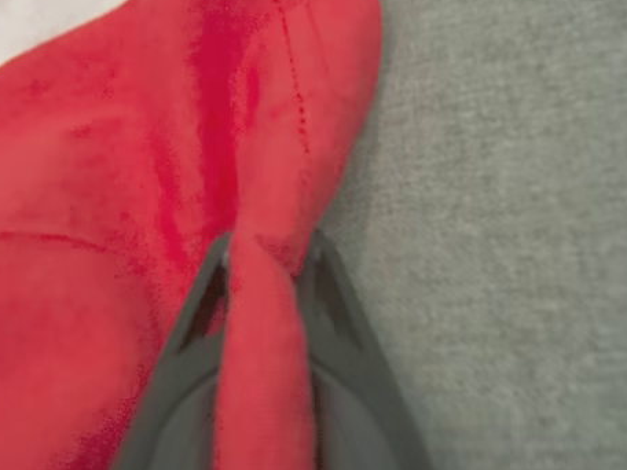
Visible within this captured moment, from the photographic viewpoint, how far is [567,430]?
82 mm

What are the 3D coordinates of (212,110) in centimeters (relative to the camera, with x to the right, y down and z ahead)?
(-1.7, -2.1, 11.4)

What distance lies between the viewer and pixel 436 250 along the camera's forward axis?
0.320 ft

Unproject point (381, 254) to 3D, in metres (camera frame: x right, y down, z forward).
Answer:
(0.010, 0.003, 0.100)

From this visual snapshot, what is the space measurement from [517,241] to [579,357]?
1.7cm

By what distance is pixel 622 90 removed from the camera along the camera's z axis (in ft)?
0.33

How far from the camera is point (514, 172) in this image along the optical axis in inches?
3.94

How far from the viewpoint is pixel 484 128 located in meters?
0.10

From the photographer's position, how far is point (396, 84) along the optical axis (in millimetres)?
114

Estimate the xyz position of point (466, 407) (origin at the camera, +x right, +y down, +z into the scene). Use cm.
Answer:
(1.9, 2.1, 8.6)

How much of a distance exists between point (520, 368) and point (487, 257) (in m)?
0.02

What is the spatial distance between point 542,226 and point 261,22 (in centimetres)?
5.7

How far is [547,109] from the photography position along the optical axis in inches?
4.08

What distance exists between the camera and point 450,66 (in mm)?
113

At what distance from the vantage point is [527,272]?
93mm
